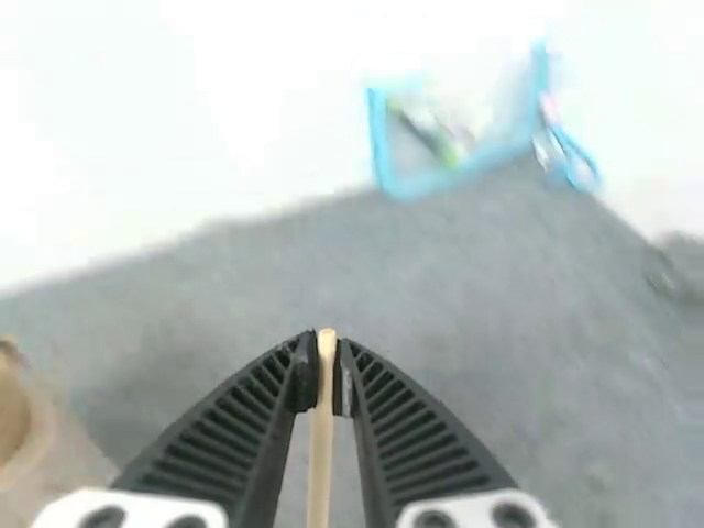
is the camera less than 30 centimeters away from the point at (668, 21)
no
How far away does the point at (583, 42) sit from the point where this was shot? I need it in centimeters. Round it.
50 centimeters
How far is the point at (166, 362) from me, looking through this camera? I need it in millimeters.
409 millimeters
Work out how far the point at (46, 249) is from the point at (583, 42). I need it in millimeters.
552 millimeters
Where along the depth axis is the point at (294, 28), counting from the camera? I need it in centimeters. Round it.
41 centimeters
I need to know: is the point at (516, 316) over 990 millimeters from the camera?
no
